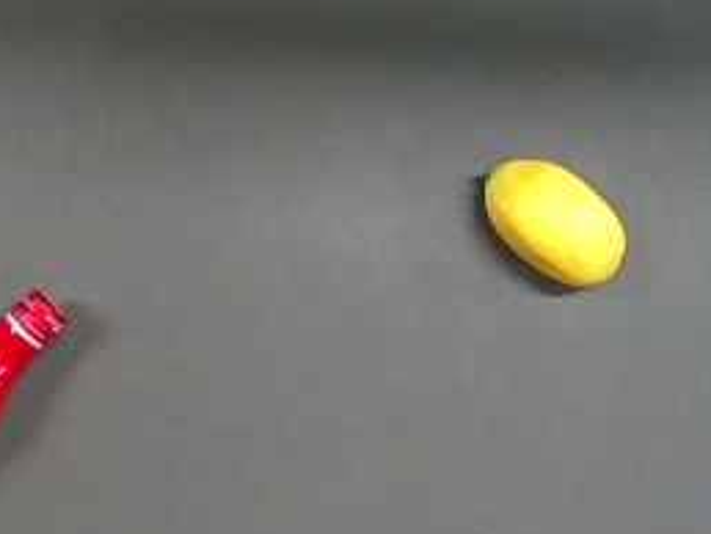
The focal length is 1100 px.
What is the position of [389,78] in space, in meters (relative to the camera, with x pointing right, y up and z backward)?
(0.018, 0.103, -0.614)

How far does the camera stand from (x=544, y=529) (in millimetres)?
618

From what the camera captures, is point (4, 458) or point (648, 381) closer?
point (4, 458)

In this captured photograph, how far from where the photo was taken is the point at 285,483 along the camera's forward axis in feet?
1.977

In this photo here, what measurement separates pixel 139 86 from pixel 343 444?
0.227 meters

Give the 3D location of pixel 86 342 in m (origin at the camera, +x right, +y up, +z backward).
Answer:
(-0.147, -0.041, -0.589)

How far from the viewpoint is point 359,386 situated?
0.607 m

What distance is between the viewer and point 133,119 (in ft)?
1.957

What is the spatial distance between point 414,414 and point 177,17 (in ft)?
0.833

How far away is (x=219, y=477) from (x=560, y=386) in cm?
19.6

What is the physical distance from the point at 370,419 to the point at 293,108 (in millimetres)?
177

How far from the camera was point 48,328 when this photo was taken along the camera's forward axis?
54.7 centimetres

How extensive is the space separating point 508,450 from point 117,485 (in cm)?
21.8

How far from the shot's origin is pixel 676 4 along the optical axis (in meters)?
0.633

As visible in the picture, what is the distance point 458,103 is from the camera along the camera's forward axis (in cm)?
61.7

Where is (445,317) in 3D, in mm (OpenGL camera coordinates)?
(49, -29, -612)

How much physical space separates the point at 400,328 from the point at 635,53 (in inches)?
7.75

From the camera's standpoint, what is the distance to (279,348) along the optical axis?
1.977ft

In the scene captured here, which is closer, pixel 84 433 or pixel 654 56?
pixel 84 433

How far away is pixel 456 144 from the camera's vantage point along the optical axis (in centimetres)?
61.7
